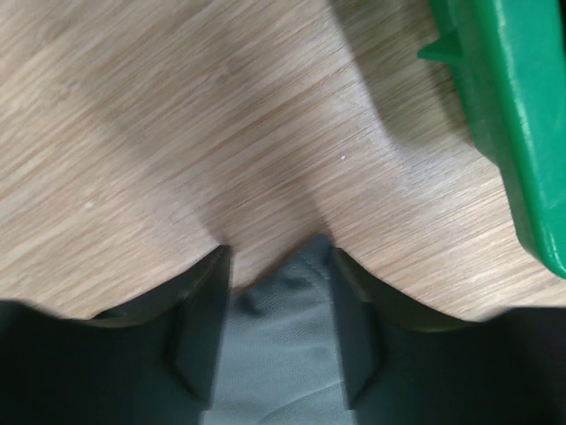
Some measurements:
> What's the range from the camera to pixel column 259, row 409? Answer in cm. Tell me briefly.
20.2 centimetres.
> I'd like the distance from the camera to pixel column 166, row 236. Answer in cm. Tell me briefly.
Estimated at 14.8 centimetres.
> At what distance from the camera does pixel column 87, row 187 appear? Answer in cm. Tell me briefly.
13.6 centimetres from the camera.
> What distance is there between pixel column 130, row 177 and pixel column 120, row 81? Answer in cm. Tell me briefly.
Estimated: 3.6 centimetres.
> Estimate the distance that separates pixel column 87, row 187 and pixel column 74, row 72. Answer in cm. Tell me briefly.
The distance is about 4.3 centimetres.
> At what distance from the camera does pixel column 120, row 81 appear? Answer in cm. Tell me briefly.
It's about 11.9 centimetres away.
